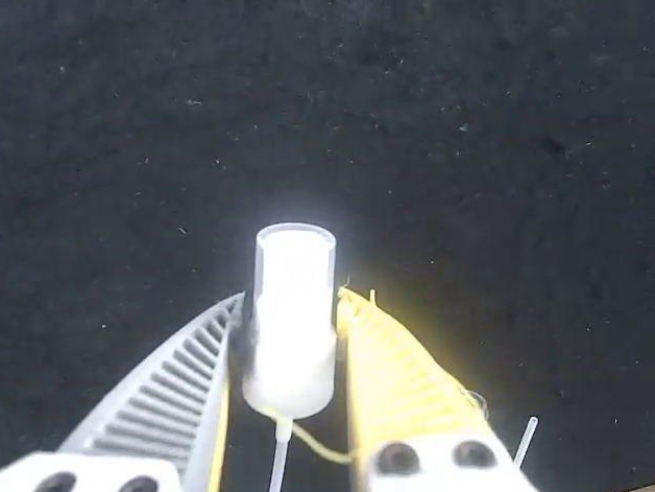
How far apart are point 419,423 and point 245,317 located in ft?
0.174

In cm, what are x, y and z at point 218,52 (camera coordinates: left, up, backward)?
(3.4, 6.1, -14.9)

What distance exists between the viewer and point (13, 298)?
0.480 ft

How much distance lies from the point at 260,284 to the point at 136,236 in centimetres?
6.0

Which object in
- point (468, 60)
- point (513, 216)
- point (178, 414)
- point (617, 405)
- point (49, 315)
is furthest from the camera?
point (617, 405)

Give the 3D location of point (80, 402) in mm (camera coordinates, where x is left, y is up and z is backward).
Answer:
(84, -53, -160)

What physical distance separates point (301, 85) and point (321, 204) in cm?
4.1

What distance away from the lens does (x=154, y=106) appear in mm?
147

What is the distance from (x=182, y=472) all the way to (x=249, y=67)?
122 millimetres

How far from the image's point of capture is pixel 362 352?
0.357 feet

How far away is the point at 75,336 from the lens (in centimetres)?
15.5

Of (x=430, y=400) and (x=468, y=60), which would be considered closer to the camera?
(x=430, y=400)

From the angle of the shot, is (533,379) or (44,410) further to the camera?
(533,379)

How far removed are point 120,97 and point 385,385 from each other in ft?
0.375

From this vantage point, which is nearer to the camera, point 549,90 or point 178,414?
point 178,414

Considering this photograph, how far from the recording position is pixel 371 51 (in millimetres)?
165

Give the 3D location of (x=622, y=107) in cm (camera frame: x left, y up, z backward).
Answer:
(-12.5, 5.9, -20.3)

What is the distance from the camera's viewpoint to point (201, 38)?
0.481ft

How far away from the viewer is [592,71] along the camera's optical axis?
195mm

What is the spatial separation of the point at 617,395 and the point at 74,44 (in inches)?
10.95

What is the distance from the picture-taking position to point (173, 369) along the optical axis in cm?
9.7

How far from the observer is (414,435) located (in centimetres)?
8.4

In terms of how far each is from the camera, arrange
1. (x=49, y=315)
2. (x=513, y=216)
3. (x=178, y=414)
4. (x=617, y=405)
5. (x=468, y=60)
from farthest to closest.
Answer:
(x=617, y=405), (x=513, y=216), (x=468, y=60), (x=49, y=315), (x=178, y=414)
